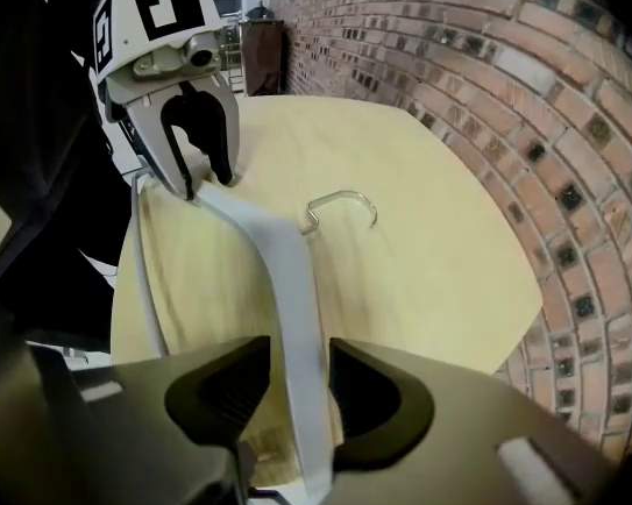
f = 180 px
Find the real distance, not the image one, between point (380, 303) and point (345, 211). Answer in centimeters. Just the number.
9.8

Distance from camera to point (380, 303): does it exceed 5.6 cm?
Yes

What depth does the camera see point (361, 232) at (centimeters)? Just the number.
17.3

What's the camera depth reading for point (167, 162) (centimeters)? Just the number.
10.4

